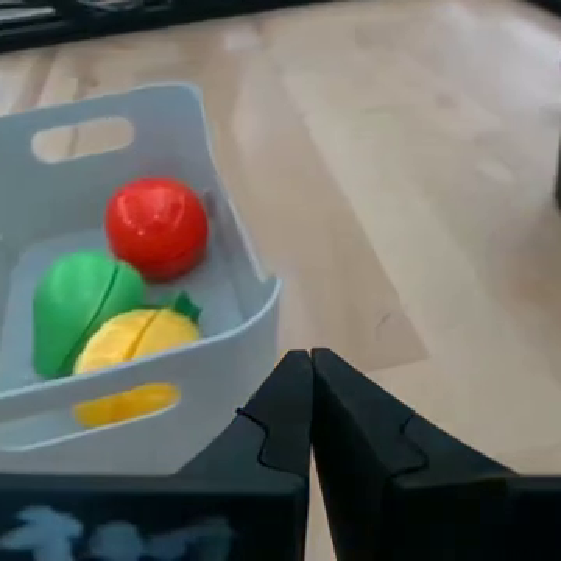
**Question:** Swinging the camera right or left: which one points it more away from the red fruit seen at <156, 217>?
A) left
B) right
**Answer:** B

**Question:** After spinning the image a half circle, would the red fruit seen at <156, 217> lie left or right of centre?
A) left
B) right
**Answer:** B

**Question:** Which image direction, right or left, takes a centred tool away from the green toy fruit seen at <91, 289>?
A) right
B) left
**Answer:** A

